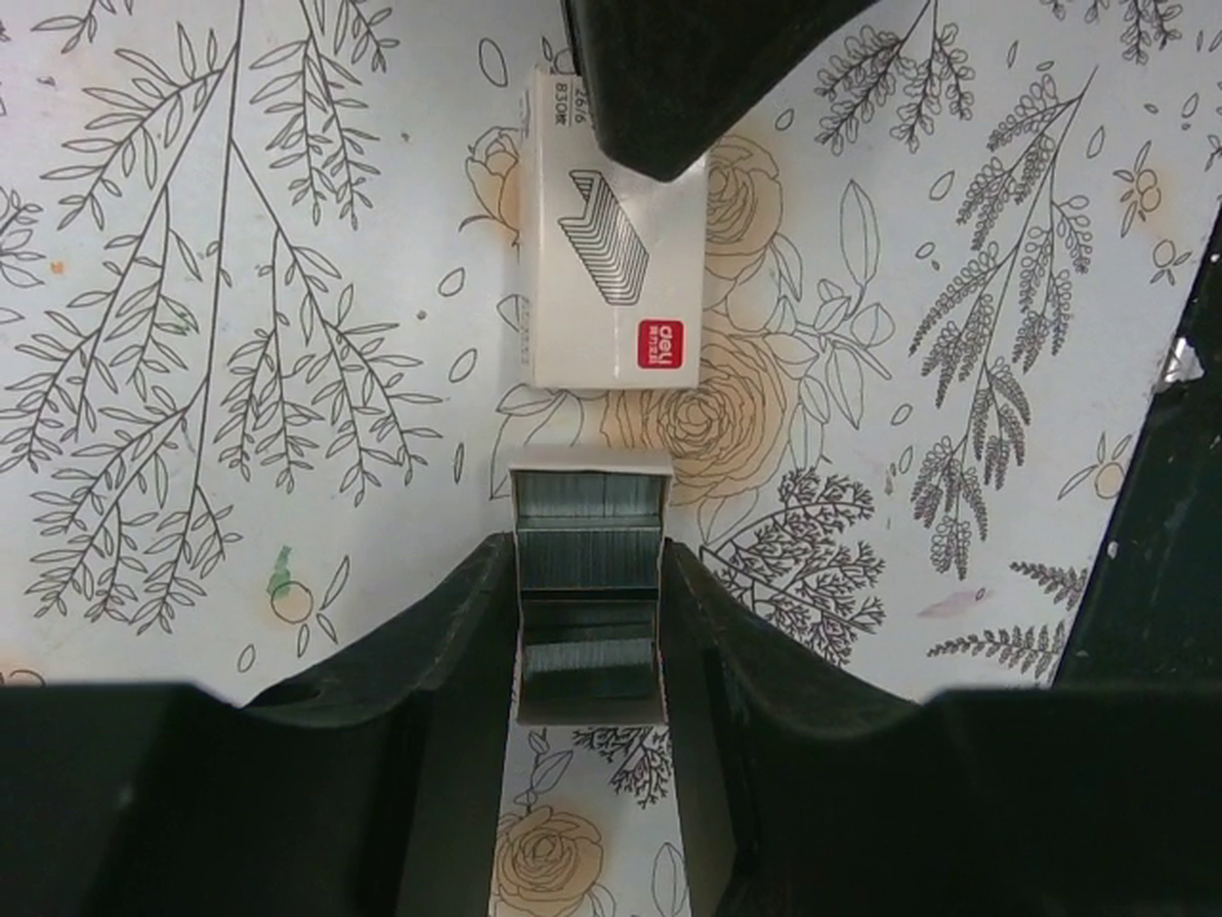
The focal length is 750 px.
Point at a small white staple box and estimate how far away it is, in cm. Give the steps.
Location: (613, 237)
Opposite edges: (522, 230), (703, 230)
Apparent size = 703 - 522 = 181 px
Actual size ≈ 3.2 cm
Distance = focal length * actual size / apparent size = 750 * 3.2 / 181 = 13.3 cm
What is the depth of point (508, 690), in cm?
7.5
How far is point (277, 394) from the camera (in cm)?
13.8
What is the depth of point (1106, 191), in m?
0.160
